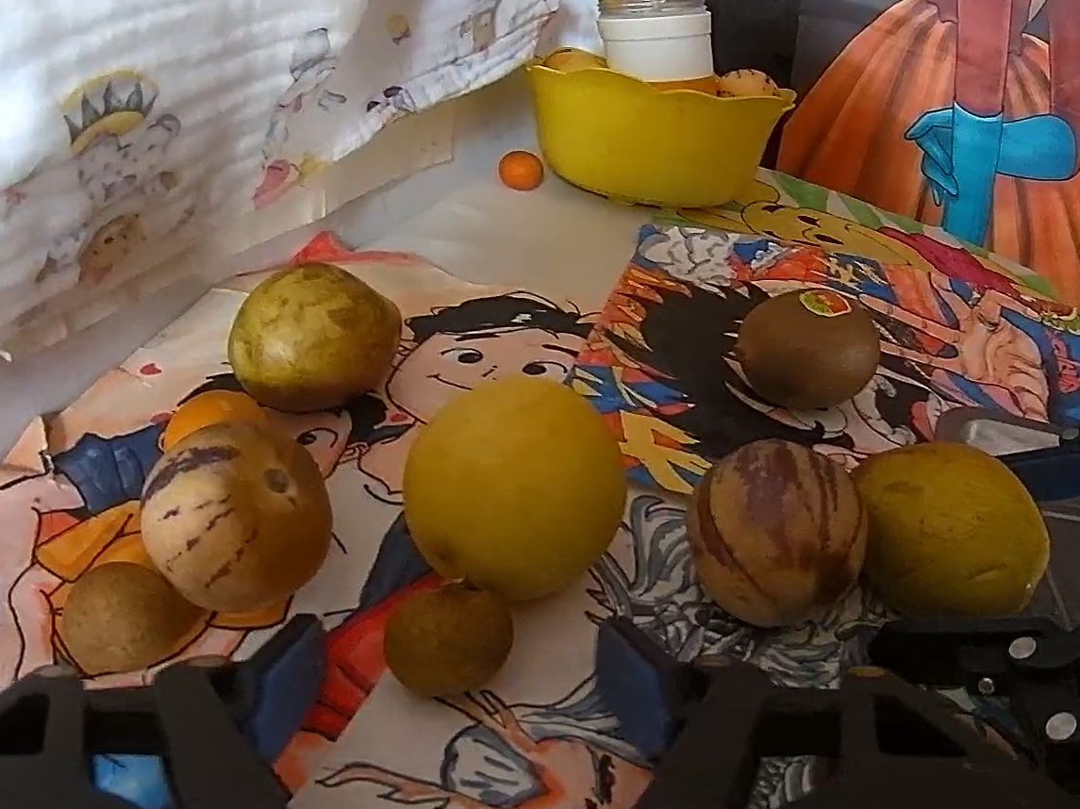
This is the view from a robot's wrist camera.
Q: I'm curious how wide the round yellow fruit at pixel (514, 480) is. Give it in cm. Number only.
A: 5.5
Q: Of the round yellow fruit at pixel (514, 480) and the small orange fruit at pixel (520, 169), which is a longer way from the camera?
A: small orange fruit
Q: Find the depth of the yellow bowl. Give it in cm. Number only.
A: 42.9
